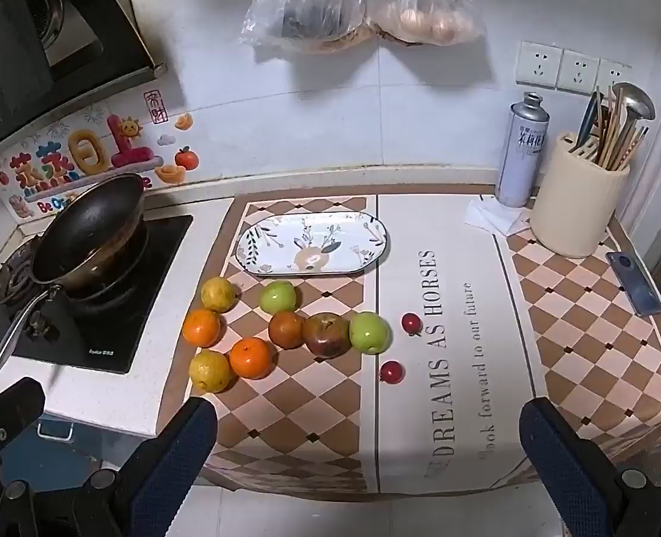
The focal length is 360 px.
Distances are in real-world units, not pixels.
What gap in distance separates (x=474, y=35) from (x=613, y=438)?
26.39 inches

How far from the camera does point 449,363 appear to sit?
1.594ft

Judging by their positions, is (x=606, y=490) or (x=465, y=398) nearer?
(x=606, y=490)

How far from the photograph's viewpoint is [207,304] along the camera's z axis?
579mm

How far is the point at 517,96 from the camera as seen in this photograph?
23.40 inches

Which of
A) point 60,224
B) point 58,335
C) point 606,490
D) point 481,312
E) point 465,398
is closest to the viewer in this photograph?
point 606,490

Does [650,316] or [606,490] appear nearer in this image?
[606,490]

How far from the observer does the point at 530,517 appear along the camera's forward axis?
2.805ft

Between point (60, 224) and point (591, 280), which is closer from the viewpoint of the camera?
point (591, 280)

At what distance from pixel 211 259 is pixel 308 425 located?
1.283 feet

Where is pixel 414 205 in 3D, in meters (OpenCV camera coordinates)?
(0.169, -0.131, 0.727)

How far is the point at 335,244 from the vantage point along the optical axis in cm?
66.7

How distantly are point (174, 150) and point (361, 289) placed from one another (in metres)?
0.538

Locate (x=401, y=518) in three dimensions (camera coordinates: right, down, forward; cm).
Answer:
(20.8, 78.6, 93.7)

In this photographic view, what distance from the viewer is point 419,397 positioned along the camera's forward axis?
45.8 cm

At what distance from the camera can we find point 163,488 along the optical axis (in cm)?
7.2

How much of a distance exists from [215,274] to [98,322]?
27.2 cm

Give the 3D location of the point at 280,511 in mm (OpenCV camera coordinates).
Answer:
(-186, 788, 1001)

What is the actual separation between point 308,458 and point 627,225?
823 millimetres

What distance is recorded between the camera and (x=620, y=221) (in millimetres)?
650

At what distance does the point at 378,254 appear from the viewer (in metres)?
0.614

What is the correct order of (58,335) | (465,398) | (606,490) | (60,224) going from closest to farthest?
(606,490), (465,398), (58,335), (60,224)

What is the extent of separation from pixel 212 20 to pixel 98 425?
0.734m
